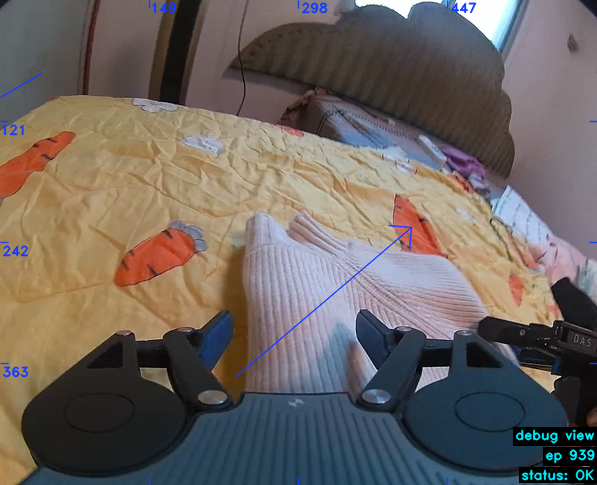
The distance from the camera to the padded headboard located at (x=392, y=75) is 115 cm.
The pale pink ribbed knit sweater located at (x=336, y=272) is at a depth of 20 cm.
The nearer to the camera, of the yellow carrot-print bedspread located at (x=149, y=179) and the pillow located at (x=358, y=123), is the yellow carrot-print bedspread.
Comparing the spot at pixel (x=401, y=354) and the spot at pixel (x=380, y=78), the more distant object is the spot at pixel (x=380, y=78).
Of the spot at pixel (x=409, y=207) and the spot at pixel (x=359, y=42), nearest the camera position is the spot at pixel (x=409, y=207).
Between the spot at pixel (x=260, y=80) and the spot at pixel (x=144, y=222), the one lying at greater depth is the spot at pixel (x=260, y=80).
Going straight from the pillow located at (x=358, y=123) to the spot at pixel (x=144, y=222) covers 84 cm.
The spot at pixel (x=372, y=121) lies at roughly 104 cm from the camera.
